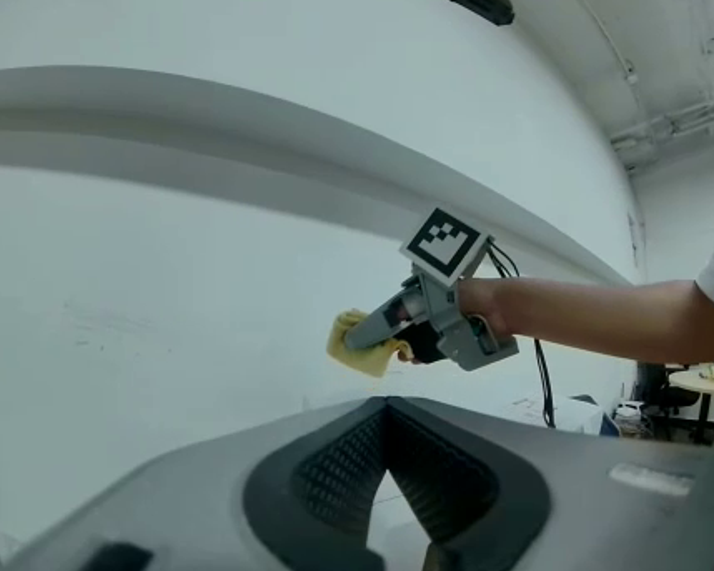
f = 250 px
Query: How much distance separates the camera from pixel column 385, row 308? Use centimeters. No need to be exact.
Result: 25 centimeters
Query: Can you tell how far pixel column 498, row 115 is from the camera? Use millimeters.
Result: 677 millimeters
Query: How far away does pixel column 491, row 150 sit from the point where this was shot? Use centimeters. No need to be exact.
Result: 63 centimeters
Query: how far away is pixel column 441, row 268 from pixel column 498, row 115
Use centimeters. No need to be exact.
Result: 83 centimeters
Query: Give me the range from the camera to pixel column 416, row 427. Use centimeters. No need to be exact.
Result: 9 centimeters
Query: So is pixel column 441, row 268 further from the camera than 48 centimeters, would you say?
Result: no
